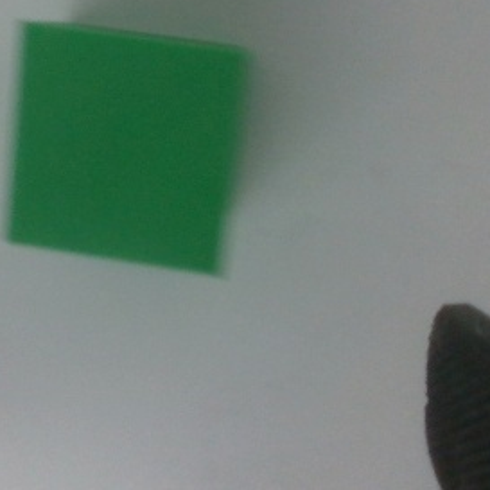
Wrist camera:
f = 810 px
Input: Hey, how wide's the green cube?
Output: Approx. 0.052 m.
